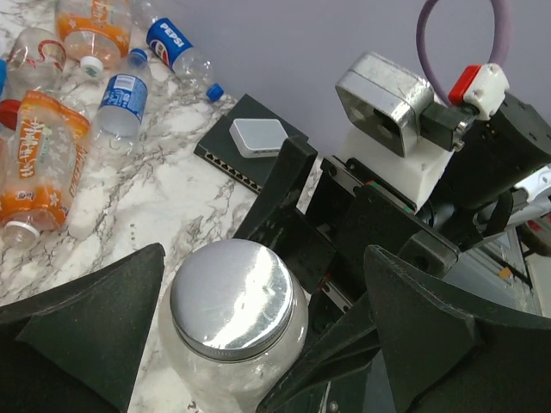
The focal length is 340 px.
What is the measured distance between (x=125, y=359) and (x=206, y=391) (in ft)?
0.17

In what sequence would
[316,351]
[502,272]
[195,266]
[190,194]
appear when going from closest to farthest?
[195,266] < [316,351] < [190,194] < [502,272]

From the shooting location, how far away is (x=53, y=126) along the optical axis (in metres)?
0.41

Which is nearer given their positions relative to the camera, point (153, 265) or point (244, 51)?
point (153, 265)

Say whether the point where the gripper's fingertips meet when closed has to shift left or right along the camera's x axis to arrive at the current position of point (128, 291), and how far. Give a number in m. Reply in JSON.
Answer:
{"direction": "left", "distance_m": 0.045}

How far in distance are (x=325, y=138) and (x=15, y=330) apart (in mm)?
693

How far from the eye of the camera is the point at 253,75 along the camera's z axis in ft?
2.24

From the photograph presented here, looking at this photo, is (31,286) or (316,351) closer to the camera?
(316,351)

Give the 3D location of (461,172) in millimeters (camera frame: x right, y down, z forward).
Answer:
(118, -25, 215)

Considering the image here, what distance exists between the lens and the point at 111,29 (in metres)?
0.53

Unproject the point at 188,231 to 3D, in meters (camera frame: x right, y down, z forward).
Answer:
(-0.128, 0.029, 0.479)

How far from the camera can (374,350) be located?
0.20 m

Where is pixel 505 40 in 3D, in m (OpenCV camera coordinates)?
(0.107, -0.081, 0.158)

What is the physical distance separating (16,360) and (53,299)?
0.073 ft

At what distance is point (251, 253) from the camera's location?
0.514 ft

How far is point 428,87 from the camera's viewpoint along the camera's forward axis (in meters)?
0.15

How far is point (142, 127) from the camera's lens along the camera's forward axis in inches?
21.17

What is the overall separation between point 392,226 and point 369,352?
8.0 centimetres

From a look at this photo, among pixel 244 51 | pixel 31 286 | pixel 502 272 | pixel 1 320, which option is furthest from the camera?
pixel 502 272

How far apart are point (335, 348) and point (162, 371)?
0.904ft

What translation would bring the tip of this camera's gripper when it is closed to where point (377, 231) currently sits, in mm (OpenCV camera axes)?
(61, -7, 36)

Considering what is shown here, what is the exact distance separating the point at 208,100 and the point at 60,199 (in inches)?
14.32

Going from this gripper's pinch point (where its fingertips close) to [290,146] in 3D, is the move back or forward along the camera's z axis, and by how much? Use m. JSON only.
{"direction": "forward", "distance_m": 0.052}

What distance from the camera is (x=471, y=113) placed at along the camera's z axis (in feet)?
0.48

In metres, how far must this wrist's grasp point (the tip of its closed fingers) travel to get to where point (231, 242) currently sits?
0.02

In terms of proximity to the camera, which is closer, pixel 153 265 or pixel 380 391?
pixel 153 265

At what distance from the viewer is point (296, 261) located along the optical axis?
24.2cm
